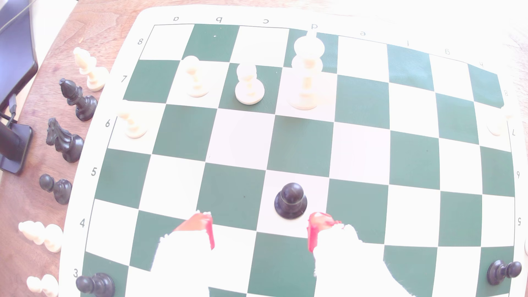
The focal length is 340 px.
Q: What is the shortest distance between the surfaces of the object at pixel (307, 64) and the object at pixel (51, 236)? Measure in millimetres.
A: 182 millimetres
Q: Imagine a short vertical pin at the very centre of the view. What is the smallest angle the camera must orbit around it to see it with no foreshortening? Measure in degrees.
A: 68 deg
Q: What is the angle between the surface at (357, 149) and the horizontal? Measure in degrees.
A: 1 deg
